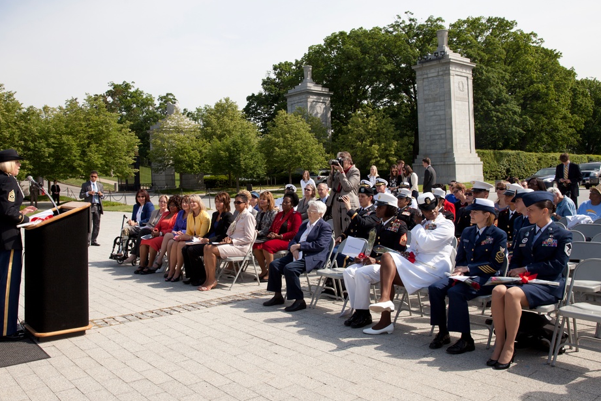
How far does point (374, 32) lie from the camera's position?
46.7 meters

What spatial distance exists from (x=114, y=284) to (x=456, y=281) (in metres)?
6.63

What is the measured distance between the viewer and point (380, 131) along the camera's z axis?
40025mm

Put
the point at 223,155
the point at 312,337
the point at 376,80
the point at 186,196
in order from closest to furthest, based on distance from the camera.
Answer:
1. the point at 312,337
2. the point at 186,196
3. the point at 223,155
4. the point at 376,80

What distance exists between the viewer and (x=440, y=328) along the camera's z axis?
5.54 meters

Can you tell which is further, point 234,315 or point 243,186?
point 243,186

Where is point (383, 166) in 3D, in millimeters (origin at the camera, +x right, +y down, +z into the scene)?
(6440, -2662, 40882)

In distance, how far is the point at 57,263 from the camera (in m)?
6.00

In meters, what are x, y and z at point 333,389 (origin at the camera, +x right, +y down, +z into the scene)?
(0.28, 1.60, 4.45)

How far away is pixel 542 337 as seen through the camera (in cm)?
527

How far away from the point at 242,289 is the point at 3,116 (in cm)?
3220

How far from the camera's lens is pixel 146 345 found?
5941 mm

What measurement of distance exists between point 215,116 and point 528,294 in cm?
4360

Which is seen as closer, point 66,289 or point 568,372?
point 568,372

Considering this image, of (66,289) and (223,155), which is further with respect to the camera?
(223,155)

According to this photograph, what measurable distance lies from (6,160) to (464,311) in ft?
17.8

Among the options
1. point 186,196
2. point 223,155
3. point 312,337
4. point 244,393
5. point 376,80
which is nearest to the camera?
point 244,393

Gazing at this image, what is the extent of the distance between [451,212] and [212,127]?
38.3 m

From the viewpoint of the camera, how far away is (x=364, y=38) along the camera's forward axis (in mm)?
47089

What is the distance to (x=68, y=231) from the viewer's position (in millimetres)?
6128

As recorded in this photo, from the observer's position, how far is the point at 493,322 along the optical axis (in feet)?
16.5

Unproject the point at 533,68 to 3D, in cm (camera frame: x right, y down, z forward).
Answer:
(2156, -1217, 4873)

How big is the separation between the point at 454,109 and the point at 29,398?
3286 cm
